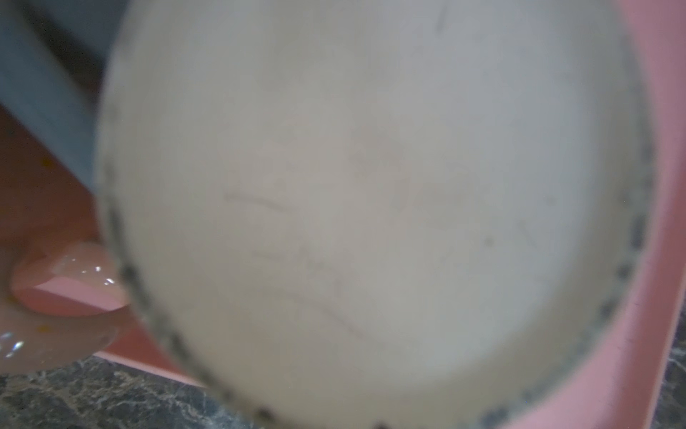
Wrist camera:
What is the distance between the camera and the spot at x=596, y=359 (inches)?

Around 5.3 inches

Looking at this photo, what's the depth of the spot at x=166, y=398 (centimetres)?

Around 12.1 centimetres

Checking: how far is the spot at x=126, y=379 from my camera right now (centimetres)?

Around 11.9 centimetres

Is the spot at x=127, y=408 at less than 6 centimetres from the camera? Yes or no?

No

